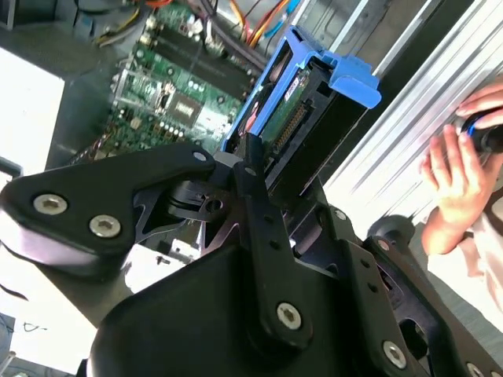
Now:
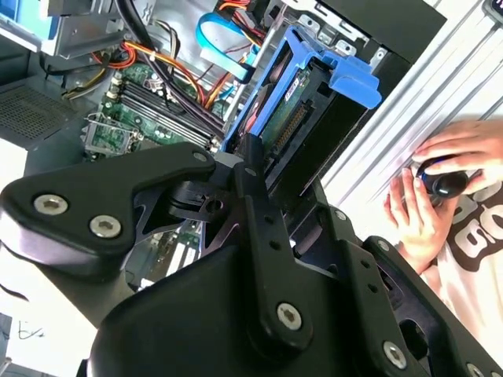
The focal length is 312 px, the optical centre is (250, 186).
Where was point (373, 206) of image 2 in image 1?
[410, 170]
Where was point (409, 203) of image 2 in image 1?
[453, 161]
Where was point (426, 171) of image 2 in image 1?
[474, 125]
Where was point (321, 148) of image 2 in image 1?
moved
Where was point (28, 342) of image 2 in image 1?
[33, 335]
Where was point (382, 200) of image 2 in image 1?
[421, 161]
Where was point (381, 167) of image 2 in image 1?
[422, 125]
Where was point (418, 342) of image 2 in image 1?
on the gripper
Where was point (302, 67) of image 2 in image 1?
moved
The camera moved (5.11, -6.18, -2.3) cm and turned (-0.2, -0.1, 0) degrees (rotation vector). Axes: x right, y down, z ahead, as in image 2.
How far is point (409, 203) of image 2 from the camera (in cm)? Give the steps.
Same point in image 1: (453, 161)
Lens distortion: small
With the camera's turn undone = (453, 161) rotated by (0.2, 0.1, 0) degrees = (454, 160)
Shift in x = 454 - 409 = 45 px
Pixels from centre = 454 - 250 = 204 px
Depth = (focal length * move right - pixels from centre * move ahead) / shift = (312 * 5.11 - 204 * (-2.3)) / 45 = (1594.32 - (-469.2)) / 45 = 2063.52 / 45 = 45.9 cm
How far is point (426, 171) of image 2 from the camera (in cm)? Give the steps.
Same point in image 1: (474, 125)
Lens distortion: small
With the camera's turn undone = (474, 125) rotated by (0.2, 0.1, 0) degrees = (475, 124)
Shift in x = 475 - 426 = 49 px
Pixels from centre = 475 - 250 = 225 px
Depth = (focal length * move right - pixels from centre * move ahead) / shift = (312 * 5.11 - 225 * (-2.3)) / 49 = (1594.32 - (-517.5)) / 49 = 2111.82 / 49 = 43.1 cm
